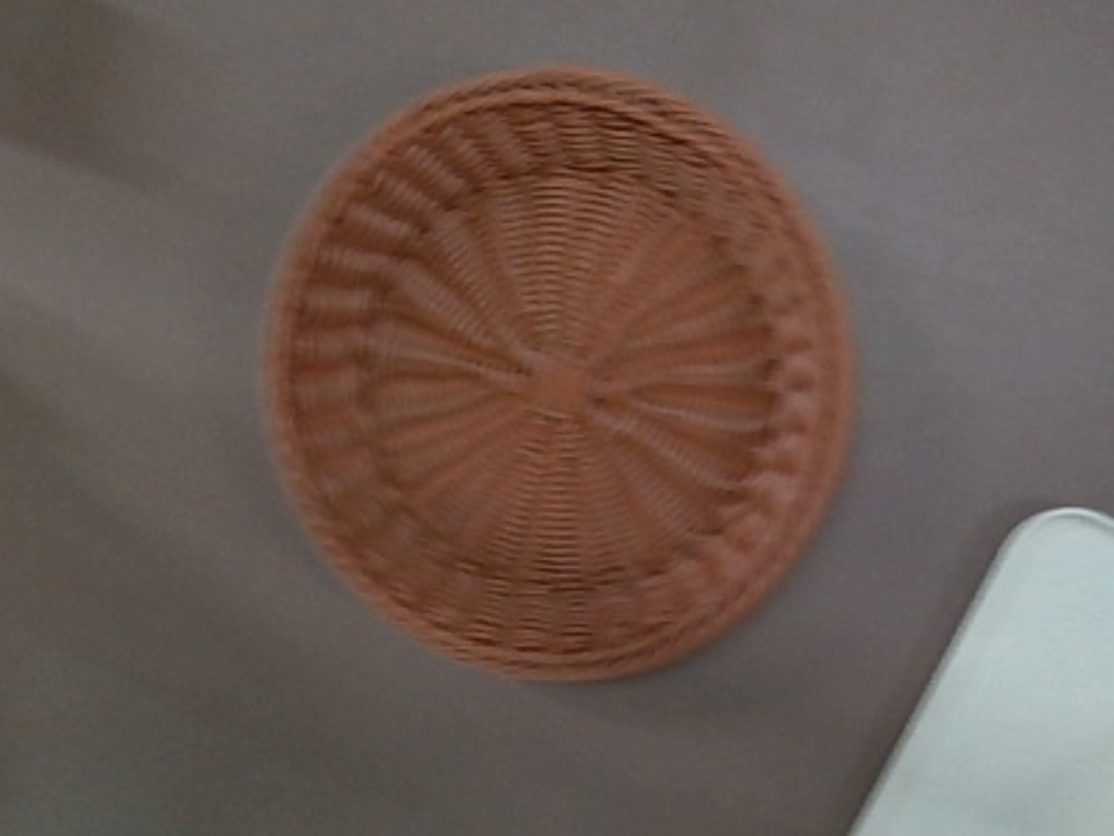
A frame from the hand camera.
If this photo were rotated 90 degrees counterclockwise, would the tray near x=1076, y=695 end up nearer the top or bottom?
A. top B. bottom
A

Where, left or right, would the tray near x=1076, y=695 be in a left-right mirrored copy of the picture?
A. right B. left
B

